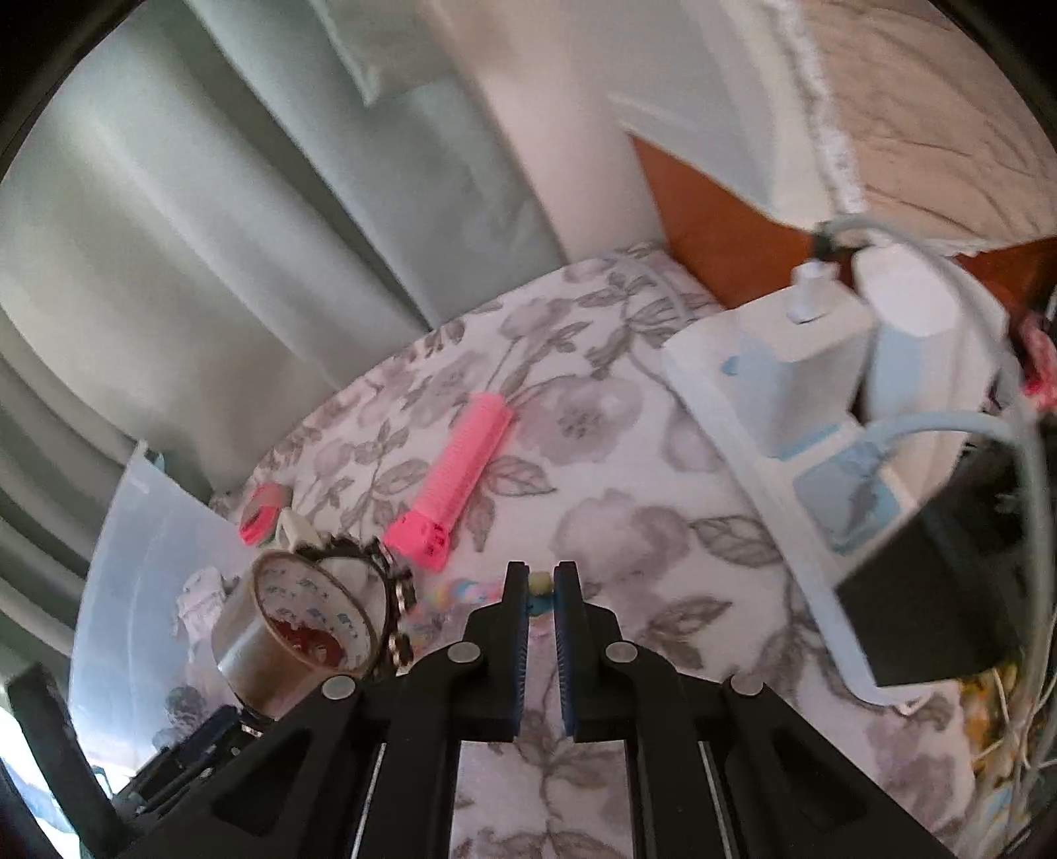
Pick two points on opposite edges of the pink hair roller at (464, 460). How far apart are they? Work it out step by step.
Actual size ≈ 10.7 cm
Edges: (408, 560), (502, 396)
Size in the image = √((502 - 408)² + (560 - 396)²) = 189 px
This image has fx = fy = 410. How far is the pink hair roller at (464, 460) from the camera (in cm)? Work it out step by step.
Distance from the camera = focal length × actual size / size in the image = 410 × 10.7 / 189 = 23.2 cm
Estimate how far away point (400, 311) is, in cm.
31.6
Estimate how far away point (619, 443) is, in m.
0.204
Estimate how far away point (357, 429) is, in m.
0.345
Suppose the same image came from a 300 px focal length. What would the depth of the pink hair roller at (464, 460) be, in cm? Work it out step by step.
Distance from the camera = focal length × actual size / size in the image = 300 × 10.7 / 189 = 17.0 cm
